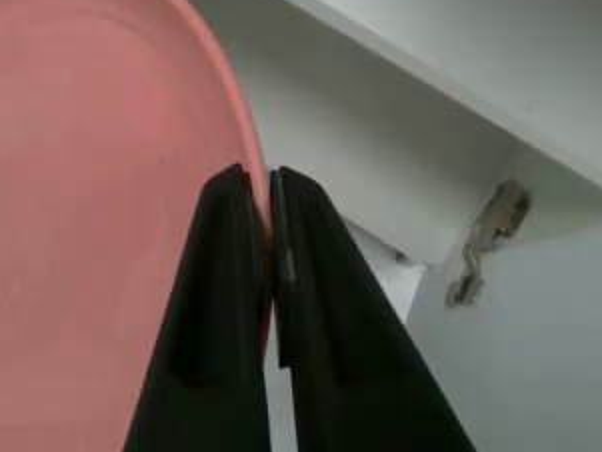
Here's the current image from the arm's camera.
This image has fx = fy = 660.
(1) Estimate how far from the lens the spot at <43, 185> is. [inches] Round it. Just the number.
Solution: 6
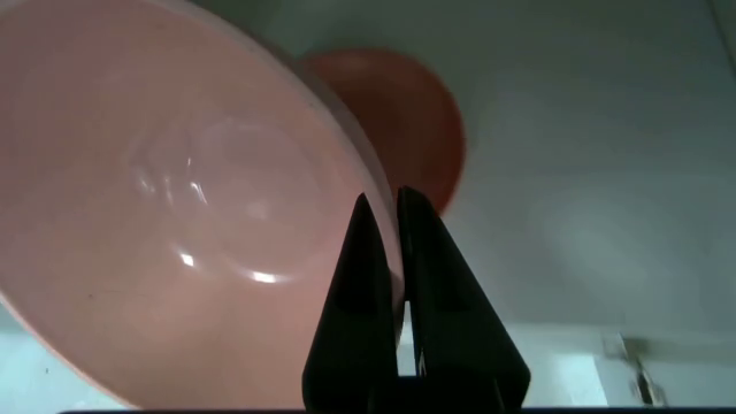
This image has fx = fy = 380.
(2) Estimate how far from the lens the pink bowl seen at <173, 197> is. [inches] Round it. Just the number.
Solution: 6
